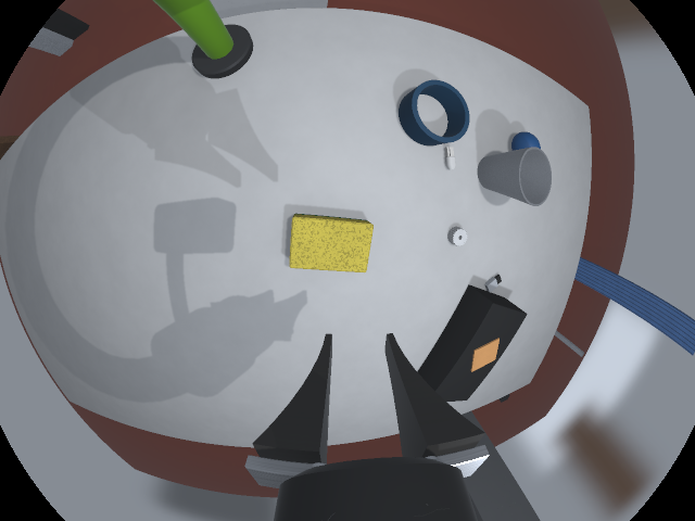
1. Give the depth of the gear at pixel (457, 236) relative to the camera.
~353 mm
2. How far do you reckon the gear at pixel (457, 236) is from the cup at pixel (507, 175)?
~127 mm
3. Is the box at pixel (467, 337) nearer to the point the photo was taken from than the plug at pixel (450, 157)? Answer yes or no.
no
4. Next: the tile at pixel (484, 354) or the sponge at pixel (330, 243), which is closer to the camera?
the sponge
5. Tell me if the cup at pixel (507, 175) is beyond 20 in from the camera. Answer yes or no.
no
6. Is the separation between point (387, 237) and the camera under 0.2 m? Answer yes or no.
no
